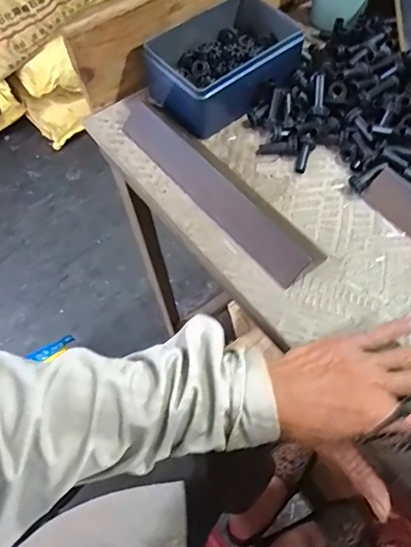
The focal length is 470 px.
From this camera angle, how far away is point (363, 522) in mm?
856

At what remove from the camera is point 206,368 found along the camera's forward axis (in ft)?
1.074

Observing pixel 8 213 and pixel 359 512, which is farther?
pixel 8 213

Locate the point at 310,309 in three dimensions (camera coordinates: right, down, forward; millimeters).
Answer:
(87, 29, 384)

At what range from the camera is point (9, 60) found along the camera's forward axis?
1.386m

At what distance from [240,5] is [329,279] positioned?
335 millimetres

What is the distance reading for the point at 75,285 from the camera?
133.3 cm

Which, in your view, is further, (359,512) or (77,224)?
(77,224)

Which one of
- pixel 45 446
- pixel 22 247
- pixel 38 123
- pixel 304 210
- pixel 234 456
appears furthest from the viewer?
pixel 38 123

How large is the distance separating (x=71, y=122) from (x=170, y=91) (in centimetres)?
119.1

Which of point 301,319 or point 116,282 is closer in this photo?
point 301,319

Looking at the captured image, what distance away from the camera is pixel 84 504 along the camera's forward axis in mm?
511

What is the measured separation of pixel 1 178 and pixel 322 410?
156.1cm

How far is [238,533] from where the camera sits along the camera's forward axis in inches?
35.13

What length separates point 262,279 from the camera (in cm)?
39.9

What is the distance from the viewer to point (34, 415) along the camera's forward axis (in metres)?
0.286

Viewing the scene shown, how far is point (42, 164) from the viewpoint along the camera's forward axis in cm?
163.1

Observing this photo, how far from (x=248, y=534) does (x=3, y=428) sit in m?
0.744

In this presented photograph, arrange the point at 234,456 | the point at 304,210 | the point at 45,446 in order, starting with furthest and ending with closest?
the point at 234,456
the point at 304,210
the point at 45,446

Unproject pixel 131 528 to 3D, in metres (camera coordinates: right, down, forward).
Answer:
(-0.074, 0.258, 0.489)

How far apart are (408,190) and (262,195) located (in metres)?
0.136

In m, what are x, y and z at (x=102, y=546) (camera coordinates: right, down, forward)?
(-0.102, 0.271, 0.481)

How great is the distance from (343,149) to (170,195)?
0.574 ft
